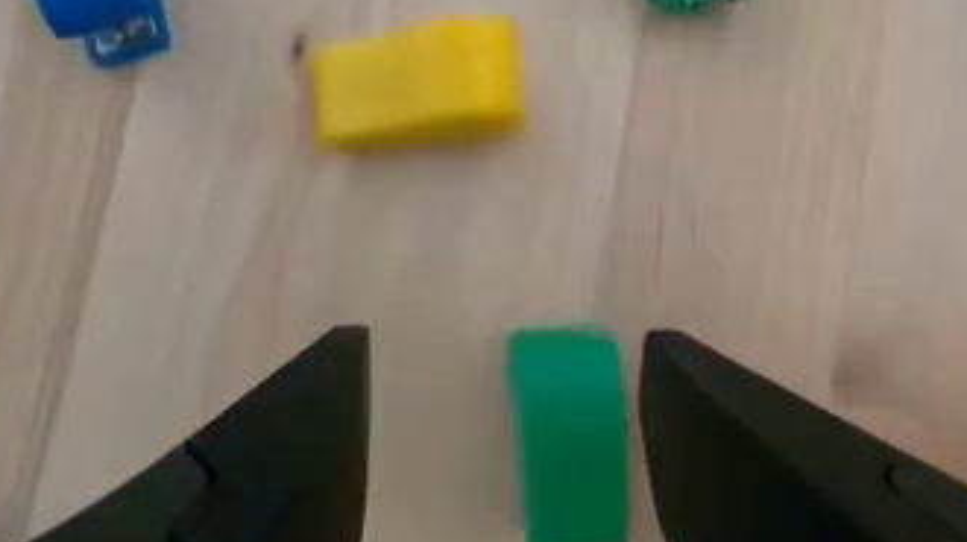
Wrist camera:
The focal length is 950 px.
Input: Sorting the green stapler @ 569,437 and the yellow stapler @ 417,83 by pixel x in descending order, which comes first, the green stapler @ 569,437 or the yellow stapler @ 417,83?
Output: The green stapler
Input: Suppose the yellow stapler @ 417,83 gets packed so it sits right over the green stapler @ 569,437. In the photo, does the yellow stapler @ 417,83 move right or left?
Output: Right
